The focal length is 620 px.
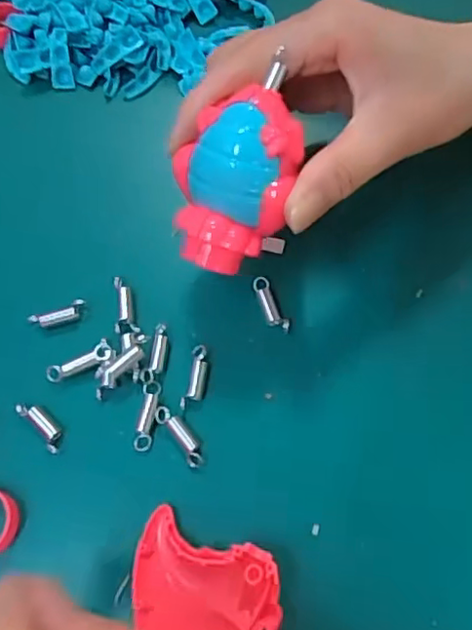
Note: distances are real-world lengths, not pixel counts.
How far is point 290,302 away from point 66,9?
0.647ft

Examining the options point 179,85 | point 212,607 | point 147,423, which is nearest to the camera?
point 212,607

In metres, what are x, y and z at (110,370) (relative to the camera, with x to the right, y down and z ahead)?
(-0.052, 0.022, 0.259)

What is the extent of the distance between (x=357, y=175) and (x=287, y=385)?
94 mm

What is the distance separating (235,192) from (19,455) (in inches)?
5.57

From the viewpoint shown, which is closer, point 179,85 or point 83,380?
point 83,380

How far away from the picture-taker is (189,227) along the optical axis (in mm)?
225

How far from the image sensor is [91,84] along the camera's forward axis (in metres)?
0.322

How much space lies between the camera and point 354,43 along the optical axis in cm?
21.7

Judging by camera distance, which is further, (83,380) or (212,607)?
(83,380)

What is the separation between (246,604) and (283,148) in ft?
0.539

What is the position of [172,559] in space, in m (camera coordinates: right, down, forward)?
(-0.024, 0.091, 0.239)

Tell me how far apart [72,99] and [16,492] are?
0.645 feet

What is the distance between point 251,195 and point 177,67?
14.2 cm

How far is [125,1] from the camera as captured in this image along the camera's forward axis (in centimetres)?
32.8

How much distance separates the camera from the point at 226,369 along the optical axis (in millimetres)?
267

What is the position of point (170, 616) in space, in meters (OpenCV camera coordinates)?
(-0.023, 0.107, 0.229)

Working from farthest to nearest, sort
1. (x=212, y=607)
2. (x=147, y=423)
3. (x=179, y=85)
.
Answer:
(x=179, y=85) → (x=147, y=423) → (x=212, y=607)

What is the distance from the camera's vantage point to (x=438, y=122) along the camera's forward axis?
0.765 feet

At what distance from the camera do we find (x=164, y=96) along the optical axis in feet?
1.046

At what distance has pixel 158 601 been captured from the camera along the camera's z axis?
232 millimetres

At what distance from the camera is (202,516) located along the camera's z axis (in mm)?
249

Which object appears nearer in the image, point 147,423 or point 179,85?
point 147,423
